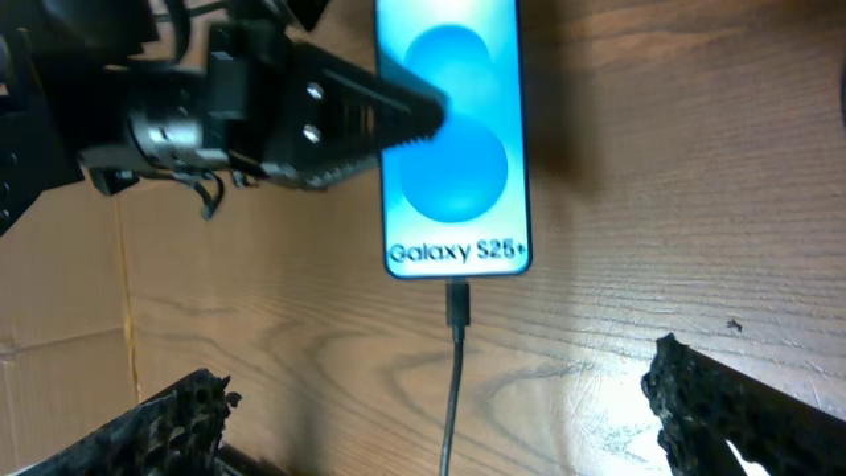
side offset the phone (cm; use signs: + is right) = +1.8
